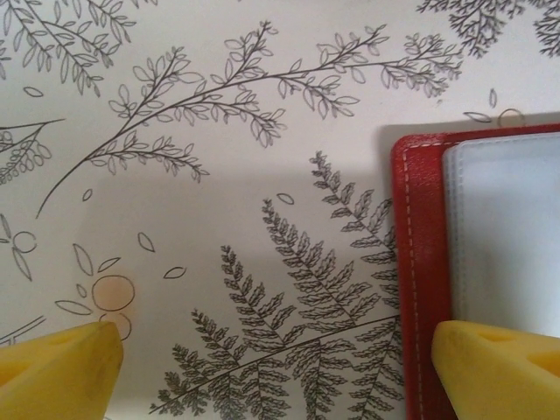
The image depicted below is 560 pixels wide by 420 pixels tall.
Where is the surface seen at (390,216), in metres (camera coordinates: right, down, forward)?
(0.031, 0.002, 0.098)

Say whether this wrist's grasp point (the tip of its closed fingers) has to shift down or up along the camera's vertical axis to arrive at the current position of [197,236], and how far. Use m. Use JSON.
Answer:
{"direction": "up", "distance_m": 0.027}

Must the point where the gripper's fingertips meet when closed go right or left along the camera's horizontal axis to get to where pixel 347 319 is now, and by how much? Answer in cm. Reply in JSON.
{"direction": "right", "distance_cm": 1.7}

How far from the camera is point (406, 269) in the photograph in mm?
95

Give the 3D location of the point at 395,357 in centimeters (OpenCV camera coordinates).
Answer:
(3.3, 4.3, 9.9)

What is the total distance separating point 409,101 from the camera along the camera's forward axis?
0.318 feet

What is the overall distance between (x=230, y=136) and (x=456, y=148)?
61 millimetres

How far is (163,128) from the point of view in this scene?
0.10m

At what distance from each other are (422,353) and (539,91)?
8.2 cm

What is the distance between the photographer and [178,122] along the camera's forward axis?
0.10 m

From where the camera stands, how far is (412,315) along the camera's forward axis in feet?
0.31

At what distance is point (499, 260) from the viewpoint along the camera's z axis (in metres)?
0.09

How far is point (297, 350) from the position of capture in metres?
0.10

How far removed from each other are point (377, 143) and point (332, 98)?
1.8 cm

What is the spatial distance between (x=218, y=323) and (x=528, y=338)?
0.08 m

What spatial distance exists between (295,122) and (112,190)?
0.186ft

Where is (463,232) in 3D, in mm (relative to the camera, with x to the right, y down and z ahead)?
(48, 6, 91)

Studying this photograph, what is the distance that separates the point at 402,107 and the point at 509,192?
37mm

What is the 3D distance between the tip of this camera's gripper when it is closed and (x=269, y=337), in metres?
0.009

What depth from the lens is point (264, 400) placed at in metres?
0.10

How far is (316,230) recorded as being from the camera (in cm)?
9.9

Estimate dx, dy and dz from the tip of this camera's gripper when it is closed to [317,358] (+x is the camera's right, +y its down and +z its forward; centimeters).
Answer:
(0.8, 0.9, 0.6)
